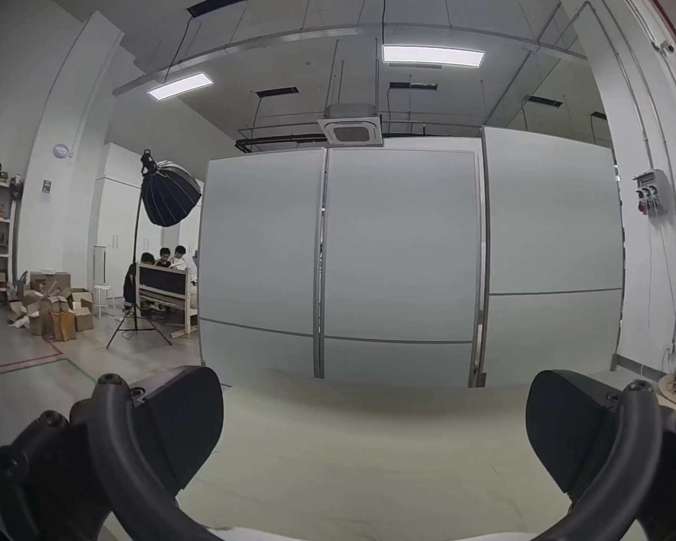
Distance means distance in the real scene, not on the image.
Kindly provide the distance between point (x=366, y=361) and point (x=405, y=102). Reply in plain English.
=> Going straight from point (x=366, y=361) to point (x=405, y=102) covers 7.37 metres.
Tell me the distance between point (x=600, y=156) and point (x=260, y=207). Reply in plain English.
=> The Euclidean distance from point (x=600, y=156) to point (x=260, y=207) measures 2.56 metres.
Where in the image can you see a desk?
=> (x=164, y=280)
